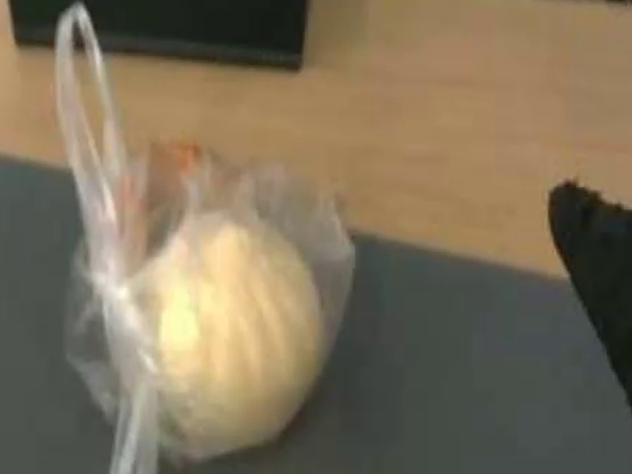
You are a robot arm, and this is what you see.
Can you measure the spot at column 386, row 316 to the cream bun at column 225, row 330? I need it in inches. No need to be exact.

4 inches.

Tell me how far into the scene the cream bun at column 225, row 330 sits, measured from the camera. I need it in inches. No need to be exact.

10 inches.

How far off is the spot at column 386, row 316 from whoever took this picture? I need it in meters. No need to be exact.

0.33 meters.

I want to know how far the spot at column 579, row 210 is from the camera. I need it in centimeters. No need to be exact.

12 centimeters.

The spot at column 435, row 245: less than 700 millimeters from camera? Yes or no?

Yes.

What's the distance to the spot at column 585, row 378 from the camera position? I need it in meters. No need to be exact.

0.31 meters.

